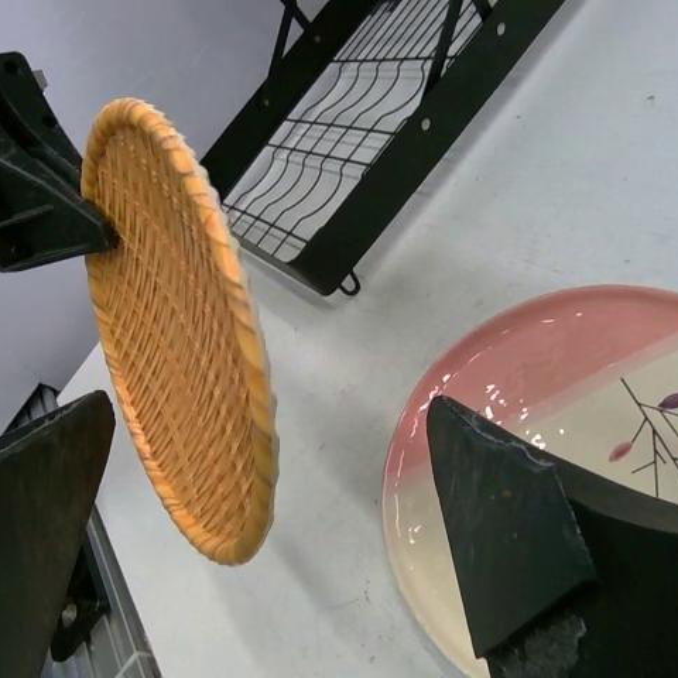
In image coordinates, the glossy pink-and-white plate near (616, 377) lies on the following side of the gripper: right.
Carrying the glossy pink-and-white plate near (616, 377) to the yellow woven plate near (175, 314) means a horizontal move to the left in the frame.
